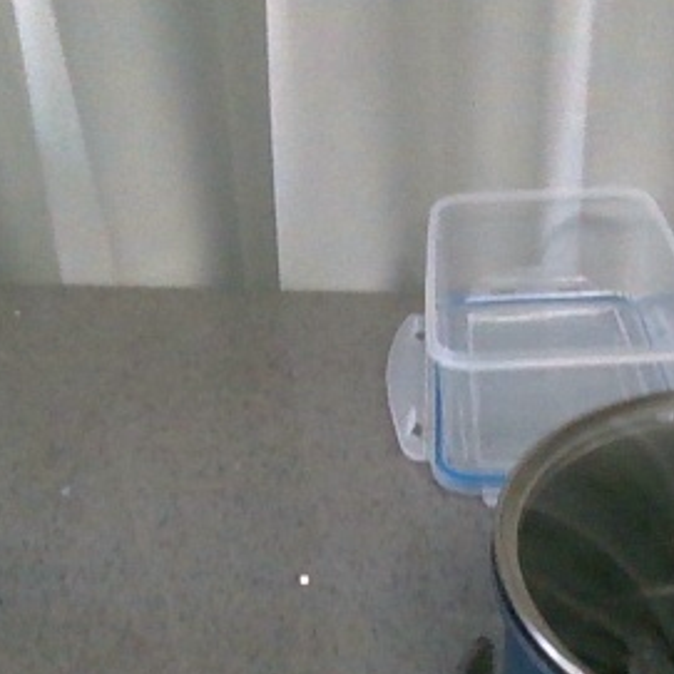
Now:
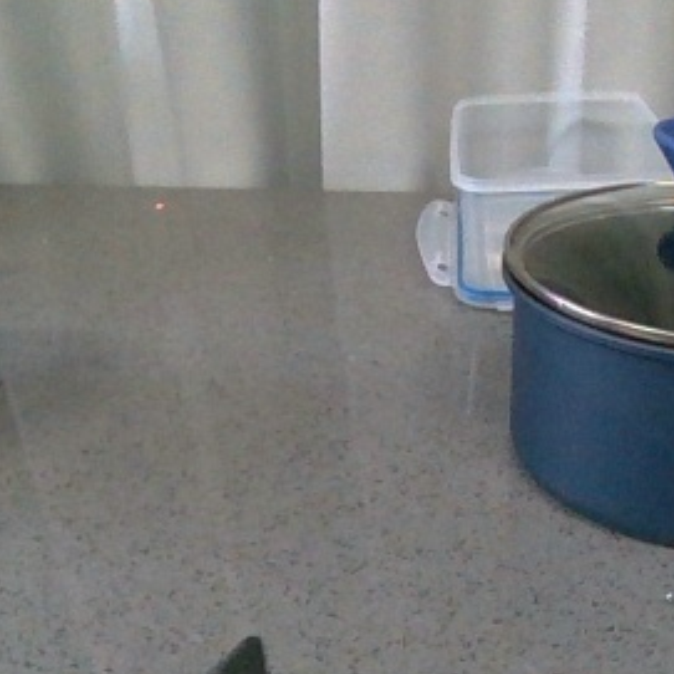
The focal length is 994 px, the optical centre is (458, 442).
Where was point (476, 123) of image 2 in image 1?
[457, 223]
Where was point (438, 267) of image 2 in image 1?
[413, 431]
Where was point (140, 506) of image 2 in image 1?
out of view
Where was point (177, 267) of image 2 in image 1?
[100, 421]
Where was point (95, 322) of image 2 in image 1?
out of view
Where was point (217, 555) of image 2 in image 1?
out of view
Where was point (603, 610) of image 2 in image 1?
out of view
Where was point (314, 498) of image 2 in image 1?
out of view
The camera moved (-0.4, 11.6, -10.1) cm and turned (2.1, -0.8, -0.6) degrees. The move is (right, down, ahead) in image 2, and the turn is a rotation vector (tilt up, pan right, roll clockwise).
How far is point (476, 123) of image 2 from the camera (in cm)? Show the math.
Same point in image 1: (457, 223)
Lens distortion: small
Without the rotation = (457, 223) rotated by (-2.1, 0.8, 0.6) degrees = (473, 261)
Disparity in y = 261 − 123 = 138 px
Pixels from centre = 261 − 442 = -181 px
Depth = (focal length × move down − pixels from centre × move ahead) ÷ disparity = (994 × 11.6 − (-181) × (-10.1)) ÷ 138 = (11530.4 − 1828.1) ÷ 138 = 9702.3 ÷ 138 = 70.3 cm
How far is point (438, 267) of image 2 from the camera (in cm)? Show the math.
Same point in image 1: (413, 431)
Lens distortion: small
Without the rotation = (413, 431) rotated by (-2.1, 0.8, 0.6) degrees = (427, 467)
Disparity in y = 467 − 267 = 200 px
Pixels from centre = 467 − 442 = 25 px
Depth = (focal length × move down − pixels from centre × move ahead) ÷ disparity = (994 × 11.6 − 25 × (-10.1)) ÷ 200 = (11530.4 − (-252.5)) ÷ 200 = 11782.9 ÷ 200 = 58.9 cm
